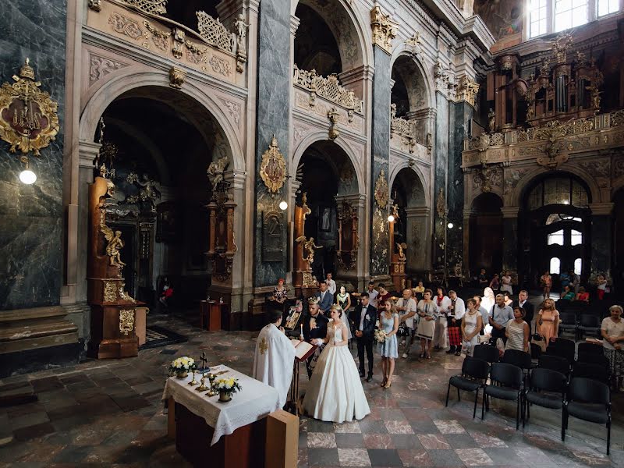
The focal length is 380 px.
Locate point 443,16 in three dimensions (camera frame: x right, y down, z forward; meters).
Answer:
(6.07, -10.06, 17.98)

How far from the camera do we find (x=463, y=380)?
5.65 meters

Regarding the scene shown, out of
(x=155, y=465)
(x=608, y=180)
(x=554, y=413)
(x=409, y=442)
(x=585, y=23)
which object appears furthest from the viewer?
(x=585, y=23)

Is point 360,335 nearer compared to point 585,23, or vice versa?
point 360,335

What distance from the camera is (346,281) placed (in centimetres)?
1453

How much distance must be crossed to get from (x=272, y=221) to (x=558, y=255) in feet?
56.0

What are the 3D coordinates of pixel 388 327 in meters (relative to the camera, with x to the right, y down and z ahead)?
(1.29, 1.58, 6.54)

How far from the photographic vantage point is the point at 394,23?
1524 cm

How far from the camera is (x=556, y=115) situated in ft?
62.3

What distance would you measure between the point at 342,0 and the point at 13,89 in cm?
1081

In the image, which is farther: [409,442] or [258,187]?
[258,187]

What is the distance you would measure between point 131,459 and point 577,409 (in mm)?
5250

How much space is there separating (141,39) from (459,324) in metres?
9.69

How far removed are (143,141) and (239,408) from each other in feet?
39.2

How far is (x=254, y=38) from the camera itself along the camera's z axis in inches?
411

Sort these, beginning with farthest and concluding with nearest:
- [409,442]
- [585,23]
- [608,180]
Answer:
1. [585,23]
2. [608,180]
3. [409,442]

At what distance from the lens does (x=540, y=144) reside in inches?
741

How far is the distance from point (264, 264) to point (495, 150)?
15012 millimetres

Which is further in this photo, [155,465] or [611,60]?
[611,60]

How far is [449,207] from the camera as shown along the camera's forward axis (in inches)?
784

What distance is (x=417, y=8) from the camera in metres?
16.8

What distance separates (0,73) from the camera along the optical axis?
20.0ft

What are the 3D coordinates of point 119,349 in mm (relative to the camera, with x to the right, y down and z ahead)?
(-3654, 2184, 7189)
